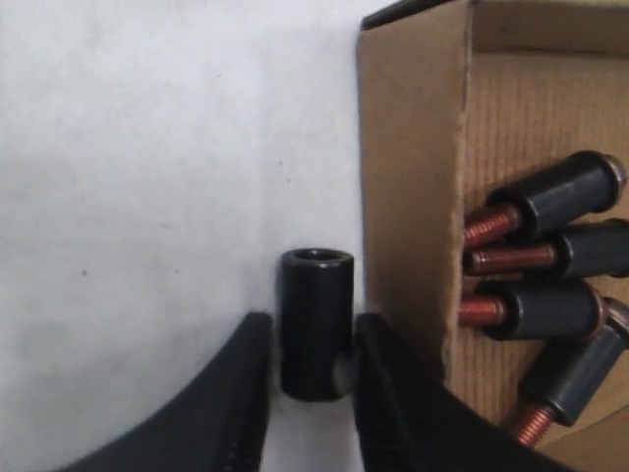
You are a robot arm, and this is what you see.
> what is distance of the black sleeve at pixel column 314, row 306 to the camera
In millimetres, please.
Roughly 105 millimetres.
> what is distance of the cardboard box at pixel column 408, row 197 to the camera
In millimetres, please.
Roughly 105 millimetres.
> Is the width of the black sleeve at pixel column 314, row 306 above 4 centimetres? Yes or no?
No.
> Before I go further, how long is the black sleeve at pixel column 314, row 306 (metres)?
Roughly 0.035 metres.
